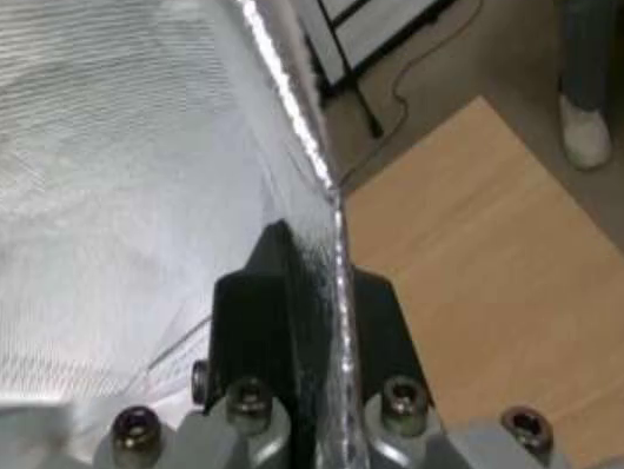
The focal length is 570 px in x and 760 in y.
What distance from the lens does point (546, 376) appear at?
41.7 cm

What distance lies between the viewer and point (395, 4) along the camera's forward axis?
273.4 centimetres

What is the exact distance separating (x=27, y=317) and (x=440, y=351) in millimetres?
364

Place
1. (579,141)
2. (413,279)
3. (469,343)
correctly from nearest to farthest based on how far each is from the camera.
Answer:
(469,343) < (413,279) < (579,141)

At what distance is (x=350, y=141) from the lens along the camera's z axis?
2.484m

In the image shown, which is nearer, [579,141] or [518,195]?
[518,195]

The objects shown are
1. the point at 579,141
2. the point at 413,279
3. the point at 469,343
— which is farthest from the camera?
the point at 579,141

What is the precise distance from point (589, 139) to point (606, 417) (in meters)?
1.417

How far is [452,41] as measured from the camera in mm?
2591

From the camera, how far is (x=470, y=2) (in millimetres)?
2725

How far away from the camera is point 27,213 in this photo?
17.6cm

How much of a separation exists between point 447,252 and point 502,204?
59 millimetres

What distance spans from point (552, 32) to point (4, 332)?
231.0 cm

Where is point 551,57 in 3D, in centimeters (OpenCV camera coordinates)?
(82.5, -46.2, 209.9)

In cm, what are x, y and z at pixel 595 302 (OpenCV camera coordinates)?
(20.0, 3.7, 43.3)

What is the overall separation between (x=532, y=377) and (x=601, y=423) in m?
0.054

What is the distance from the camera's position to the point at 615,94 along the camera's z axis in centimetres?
179.8

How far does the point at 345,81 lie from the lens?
2.792m

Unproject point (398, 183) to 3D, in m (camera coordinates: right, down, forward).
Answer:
(0.096, -0.043, 0.672)

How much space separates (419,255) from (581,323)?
17.2 centimetres

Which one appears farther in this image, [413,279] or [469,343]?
[413,279]

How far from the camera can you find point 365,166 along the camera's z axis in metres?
2.291
